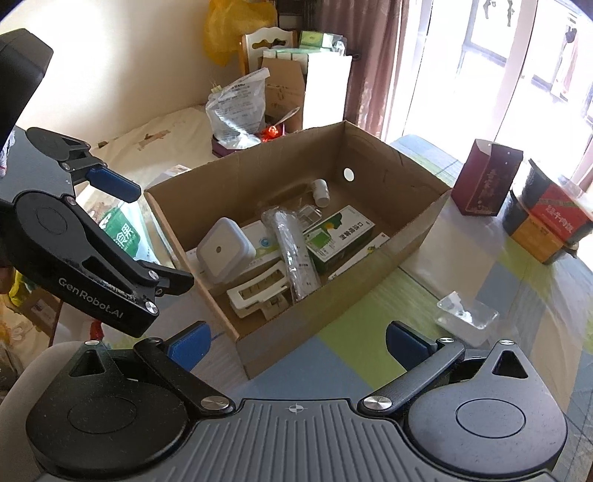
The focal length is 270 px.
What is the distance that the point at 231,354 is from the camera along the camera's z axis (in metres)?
0.302

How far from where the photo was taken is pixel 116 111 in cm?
107.6

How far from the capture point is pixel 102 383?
0.181 feet

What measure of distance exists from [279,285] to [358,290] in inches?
3.73

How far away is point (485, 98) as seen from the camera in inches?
46.28

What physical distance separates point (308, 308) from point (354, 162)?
12.21 inches

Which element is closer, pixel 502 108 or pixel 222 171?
pixel 222 171

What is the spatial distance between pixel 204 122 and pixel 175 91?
315 millimetres

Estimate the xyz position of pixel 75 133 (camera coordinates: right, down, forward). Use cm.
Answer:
(-112.8, -63.3, 97.6)

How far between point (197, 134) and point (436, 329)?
48.61 inches

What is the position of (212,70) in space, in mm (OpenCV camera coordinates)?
(-475, -1075, 1280)

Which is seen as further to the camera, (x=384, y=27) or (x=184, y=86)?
(x=184, y=86)

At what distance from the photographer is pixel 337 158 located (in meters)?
0.469

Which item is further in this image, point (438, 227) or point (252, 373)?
point (438, 227)

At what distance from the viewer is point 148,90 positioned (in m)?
1.122

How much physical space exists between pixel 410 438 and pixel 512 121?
182.2 cm

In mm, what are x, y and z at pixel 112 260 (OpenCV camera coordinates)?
(-91, 1, 117)

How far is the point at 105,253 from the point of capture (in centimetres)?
11.5

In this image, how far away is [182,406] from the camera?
5.4 cm

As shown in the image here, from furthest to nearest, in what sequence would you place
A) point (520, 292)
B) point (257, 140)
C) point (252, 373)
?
point (257, 140)
point (520, 292)
point (252, 373)

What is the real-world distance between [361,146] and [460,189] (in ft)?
0.795

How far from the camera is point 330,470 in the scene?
0.125ft

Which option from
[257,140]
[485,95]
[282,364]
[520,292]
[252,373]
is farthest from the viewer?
[485,95]
